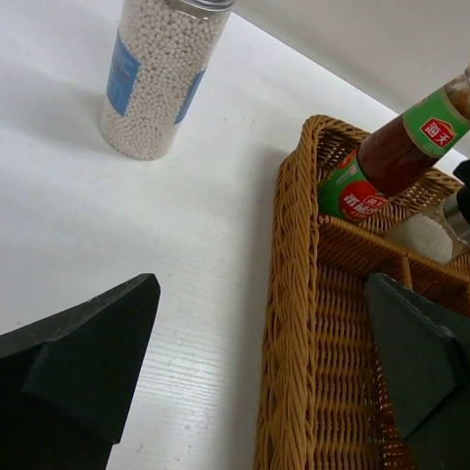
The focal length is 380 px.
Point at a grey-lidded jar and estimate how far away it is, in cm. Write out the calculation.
Pixel: (165, 41)
Edges: (113, 52), (197, 84)
Size in the image = √((197 - 113)² + (84 - 52)²) = 90 px
True size ≈ 5.6 cm
Depth = focal length × true size / size in the image = 380 × 5.6 / 90 = 23.6 cm
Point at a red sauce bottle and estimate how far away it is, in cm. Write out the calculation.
Pixel: (392, 159)
Edges: (398, 115), (434, 163)
Size in the image = √((434 - 398)² + (163 - 115)²) = 60 px
True size ≈ 4.3 cm
Depth = focal length × true size / size in the image = 380 × 4.3 / 60 = 27.2 cm
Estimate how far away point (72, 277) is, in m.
0.24
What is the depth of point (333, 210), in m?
0.32
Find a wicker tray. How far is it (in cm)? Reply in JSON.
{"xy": [324, 413], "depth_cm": 27.8}
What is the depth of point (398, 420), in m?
0.11
